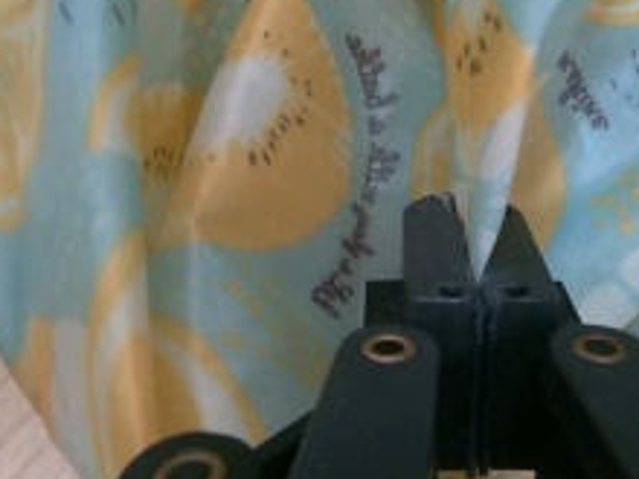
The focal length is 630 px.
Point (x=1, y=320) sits 8.9 cm from the camera.
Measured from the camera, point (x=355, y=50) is 10.3 cm away.
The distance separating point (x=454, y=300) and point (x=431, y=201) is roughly 2.5 cm.
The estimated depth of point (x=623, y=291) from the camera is 10.3 cm.
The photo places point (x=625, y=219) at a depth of 10.4 cm.
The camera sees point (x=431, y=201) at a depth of 9.7 cm.
